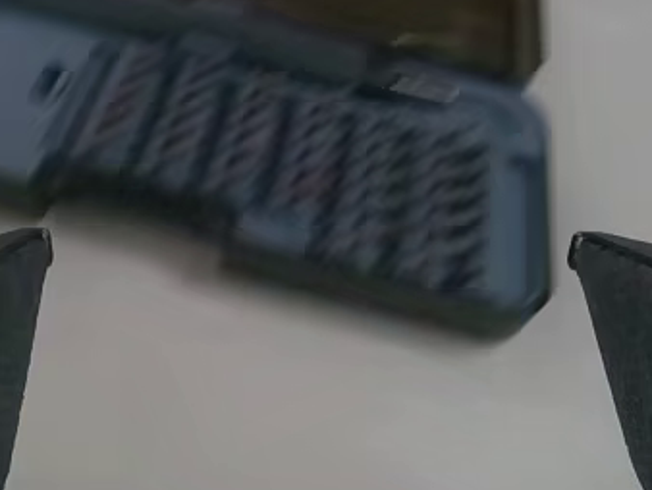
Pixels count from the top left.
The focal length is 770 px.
Q: the camera and the spot at pixel (519, 276) more than 40 cm apart? (yes/no)
A: no
Q: the camera and the spot at pixel (492, 220) more than 40 cm apart? (yes/no)
A: no
Q: the camera and the spot at pixel (193, 0) more than 10 cm apart? (yes/no)
A: yes
Q: the camera and the spot at pixel (259, 346) more than 9 cm apart? (yes/no)
A: yes
Q: the camera and the spot at pixel (170, 244) more than 40 cm apart? (yes/no)
A: no
Q: the camera and the spot at pixel (326, 80) more than 30 cm apart? (yes/no)
A: no
